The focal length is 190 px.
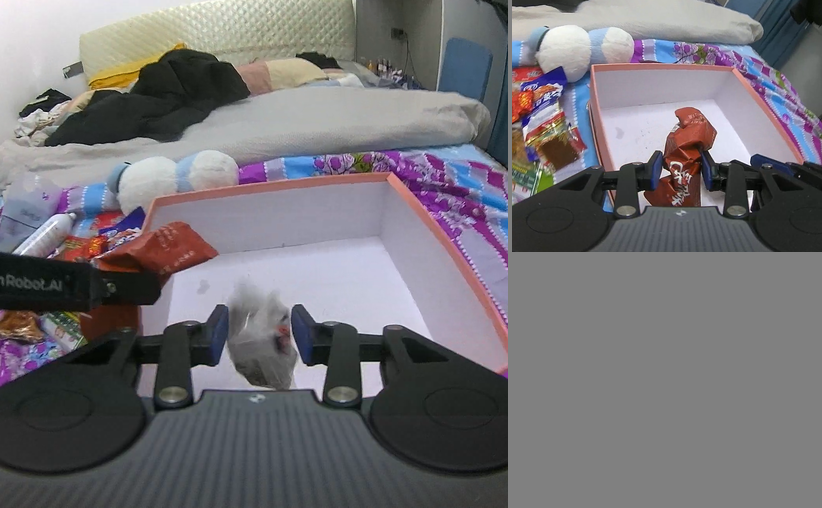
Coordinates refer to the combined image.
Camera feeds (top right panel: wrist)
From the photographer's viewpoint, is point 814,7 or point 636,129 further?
point 814,7

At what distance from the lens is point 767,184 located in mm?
78

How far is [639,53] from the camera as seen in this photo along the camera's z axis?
49.0 cm

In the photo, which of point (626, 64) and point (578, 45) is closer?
point (626, 64)

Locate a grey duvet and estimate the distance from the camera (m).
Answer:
[632, 17], 0.518 m

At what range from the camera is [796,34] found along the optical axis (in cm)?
161.1

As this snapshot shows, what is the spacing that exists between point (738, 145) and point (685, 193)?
35.0 cm

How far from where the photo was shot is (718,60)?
0.580 meters

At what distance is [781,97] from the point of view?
0.611 m

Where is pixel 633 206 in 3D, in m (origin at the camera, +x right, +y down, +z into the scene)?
(-0.013, 0.031, 0.067)

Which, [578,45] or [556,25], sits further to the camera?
[556,25]

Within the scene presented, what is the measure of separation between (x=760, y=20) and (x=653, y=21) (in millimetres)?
2143

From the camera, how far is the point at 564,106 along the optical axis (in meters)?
0.347

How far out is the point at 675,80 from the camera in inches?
15.18

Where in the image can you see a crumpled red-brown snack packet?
(689, 152)

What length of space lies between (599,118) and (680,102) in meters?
0.261

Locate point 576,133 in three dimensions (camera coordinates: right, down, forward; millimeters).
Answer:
(-159, 16, 301)

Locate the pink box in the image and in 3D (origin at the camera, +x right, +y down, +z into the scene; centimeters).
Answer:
(657,68), at (-1.8, -10.7, 33.9)

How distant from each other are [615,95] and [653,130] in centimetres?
10.6

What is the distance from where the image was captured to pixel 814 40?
1505 millimetres
